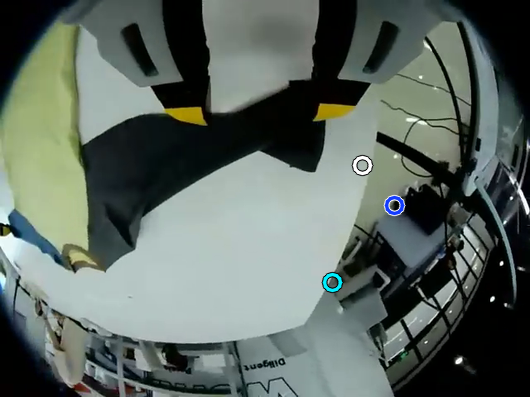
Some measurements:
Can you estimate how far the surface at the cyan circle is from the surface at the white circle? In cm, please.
199.0
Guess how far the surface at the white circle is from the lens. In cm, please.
20.4
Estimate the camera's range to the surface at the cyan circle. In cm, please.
176.3
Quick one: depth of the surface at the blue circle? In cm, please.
157.9
